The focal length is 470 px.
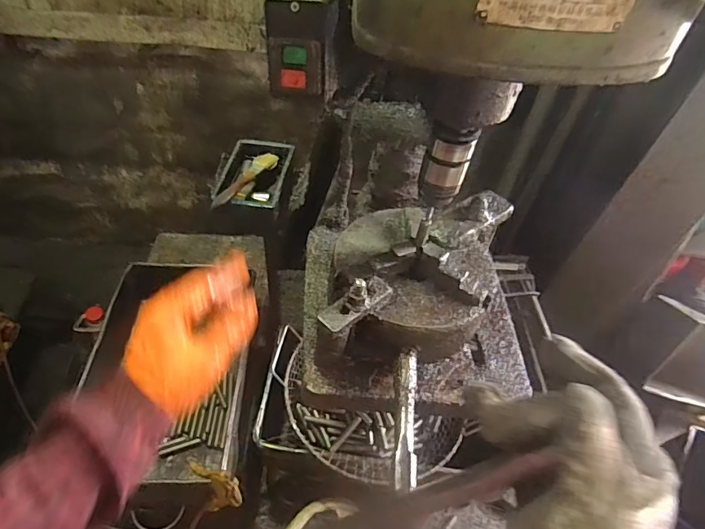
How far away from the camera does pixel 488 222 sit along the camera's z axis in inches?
24.95

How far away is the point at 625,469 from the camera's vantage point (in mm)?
258

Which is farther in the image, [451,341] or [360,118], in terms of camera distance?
[360,118]

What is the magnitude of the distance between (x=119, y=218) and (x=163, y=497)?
1306mm

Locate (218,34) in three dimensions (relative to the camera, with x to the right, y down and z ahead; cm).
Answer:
(-37.1, -62.9, 124.1)

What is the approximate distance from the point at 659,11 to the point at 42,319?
2.169 m

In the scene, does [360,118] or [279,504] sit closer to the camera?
[360,118]

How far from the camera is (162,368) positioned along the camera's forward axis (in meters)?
0.376

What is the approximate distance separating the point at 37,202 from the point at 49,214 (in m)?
0.074

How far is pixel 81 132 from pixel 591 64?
1587 millimetres

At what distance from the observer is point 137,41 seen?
3.950 ft

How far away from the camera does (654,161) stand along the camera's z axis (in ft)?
3.326

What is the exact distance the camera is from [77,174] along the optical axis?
161.5 cm

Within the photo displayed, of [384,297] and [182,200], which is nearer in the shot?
[384,297]

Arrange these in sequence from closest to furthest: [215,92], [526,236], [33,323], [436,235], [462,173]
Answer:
[462,173] → [436,235] → [215,92] → [526,236] → [33,323]

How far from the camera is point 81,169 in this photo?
62.90 inches

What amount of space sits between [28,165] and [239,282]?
4.898 ft

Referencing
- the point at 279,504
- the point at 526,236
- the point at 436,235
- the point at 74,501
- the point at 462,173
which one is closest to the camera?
the point at 74,501

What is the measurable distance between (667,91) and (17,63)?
1745 mm

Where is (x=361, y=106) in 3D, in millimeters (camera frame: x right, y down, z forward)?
(9, -213, 638)

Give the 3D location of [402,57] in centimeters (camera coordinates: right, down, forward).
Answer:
(3.1, -13.8, 31.8)

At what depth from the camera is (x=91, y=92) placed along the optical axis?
135.2cm

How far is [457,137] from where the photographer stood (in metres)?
0.447
